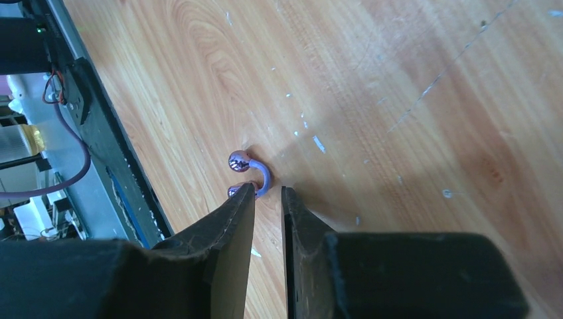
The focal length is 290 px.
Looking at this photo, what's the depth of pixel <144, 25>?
about 20.3 centimeters

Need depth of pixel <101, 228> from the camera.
about 50.1 centimeters

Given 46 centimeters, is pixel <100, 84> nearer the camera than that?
yes

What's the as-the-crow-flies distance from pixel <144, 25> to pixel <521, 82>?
about 21.9 centimeters

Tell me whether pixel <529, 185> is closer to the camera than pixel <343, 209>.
yes

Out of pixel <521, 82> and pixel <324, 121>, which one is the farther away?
pixel <324, 121>

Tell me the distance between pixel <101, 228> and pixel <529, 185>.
about 58.2 centimeters

